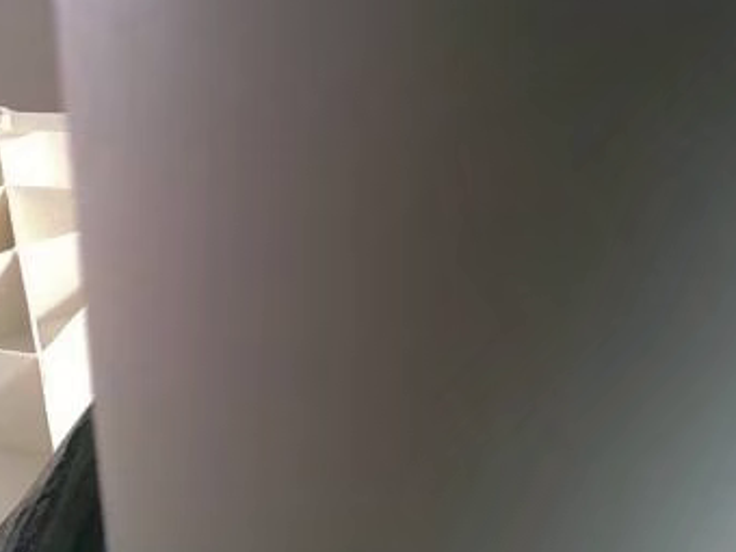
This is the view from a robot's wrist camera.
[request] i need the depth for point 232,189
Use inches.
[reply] 1.9
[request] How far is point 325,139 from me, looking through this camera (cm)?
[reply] 4.6
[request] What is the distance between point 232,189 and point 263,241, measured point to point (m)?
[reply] 0.003
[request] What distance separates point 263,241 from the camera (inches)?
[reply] 1.9
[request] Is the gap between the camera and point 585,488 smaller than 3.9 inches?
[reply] Yes.
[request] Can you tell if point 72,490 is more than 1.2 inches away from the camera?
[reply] Yes.
